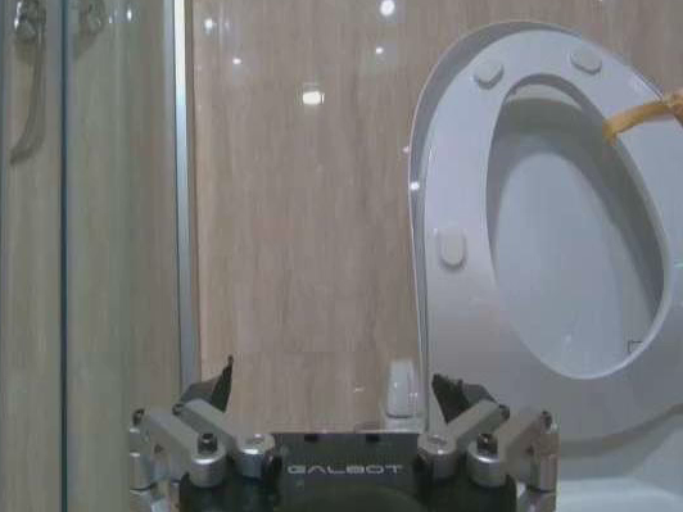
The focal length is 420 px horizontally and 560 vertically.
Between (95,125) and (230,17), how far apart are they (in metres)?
0.468

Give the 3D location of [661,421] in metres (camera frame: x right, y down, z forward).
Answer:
(0.368, 0.143, 0.499)

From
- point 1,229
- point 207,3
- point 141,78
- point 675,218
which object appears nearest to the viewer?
point 1,229

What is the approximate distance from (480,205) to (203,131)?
624 mm

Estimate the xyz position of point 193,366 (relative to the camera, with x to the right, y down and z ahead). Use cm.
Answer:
(-29.4, 16.3, 80.2)

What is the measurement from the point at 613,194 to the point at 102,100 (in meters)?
0.710

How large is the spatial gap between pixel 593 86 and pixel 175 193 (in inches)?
28.43

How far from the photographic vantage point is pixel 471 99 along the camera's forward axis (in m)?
0.577

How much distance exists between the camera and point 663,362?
1.578ft

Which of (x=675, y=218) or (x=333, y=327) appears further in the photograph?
(x=333, y=327)

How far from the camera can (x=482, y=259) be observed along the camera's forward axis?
1.685 feet

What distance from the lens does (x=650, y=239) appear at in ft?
1.797

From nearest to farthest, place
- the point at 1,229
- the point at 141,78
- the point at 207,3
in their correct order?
1. the point at 1,229
2. the point at 141,78
3. the point at 207,3

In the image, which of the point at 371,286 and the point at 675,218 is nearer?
the point at 675,218

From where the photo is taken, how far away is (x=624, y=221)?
568mm

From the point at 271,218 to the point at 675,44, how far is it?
87.9cm

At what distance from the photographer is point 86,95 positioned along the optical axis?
520mm

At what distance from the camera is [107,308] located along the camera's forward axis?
21.87 inches

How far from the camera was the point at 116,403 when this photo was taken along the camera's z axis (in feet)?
1.872

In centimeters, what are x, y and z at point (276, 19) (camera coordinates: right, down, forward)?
(-14.8, -39.6, 92.5)

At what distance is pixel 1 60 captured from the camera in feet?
1.365

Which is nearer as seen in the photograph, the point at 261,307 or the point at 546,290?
the point at 546,290

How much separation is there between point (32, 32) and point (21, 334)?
256 mm
